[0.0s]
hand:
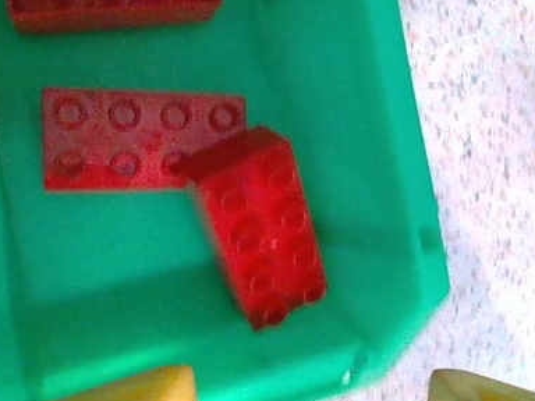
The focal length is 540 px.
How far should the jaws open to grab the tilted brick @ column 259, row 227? About 3.2 cm.
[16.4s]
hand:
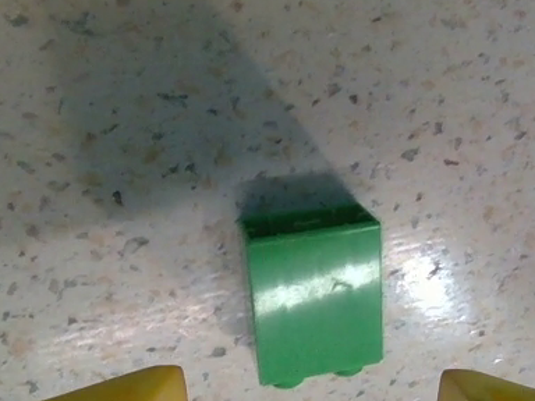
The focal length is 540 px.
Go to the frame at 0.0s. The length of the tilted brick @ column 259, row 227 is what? About 6.2 cm.
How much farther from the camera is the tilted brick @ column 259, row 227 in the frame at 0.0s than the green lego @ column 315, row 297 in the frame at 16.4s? 4.4 cm.
